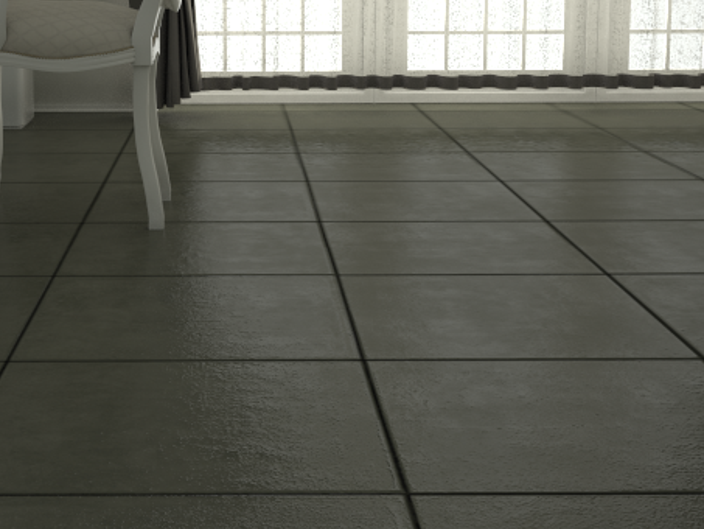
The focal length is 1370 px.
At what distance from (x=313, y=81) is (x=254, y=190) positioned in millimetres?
1994

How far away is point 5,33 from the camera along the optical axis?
323 centimetres

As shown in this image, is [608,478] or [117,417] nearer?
[608,478]

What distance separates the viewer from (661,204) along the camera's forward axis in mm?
3860

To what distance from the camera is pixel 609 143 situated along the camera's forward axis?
501 cm

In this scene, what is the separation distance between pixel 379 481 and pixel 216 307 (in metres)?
0.92

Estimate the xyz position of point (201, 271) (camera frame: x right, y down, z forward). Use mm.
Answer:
(-331, 16, 3009)

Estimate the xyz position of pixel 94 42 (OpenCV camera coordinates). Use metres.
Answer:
(-0.63, -0.54, 3.29)

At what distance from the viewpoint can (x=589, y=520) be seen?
1770 millimetres

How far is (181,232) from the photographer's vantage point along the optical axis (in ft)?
11.2

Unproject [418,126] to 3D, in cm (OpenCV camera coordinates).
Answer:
(26, -54, 543)

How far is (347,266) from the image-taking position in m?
3.08

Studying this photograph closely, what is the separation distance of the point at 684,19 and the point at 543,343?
150 inches

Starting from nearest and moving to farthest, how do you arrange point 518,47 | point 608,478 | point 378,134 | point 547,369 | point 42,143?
point 608,478 → point 547,369 → point 42,143 → point 378,134 → point 518,47

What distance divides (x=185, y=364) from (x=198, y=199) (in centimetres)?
154

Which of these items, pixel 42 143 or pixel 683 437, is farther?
pixel 42 143

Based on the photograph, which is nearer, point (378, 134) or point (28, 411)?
point (28, 411)

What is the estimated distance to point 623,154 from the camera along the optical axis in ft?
15.6

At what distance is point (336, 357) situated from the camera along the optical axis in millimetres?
2413

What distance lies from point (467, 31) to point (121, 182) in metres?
2.28

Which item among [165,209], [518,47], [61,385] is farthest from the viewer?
[518,47]

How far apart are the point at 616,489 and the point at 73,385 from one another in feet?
2.88

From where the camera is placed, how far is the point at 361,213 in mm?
3675
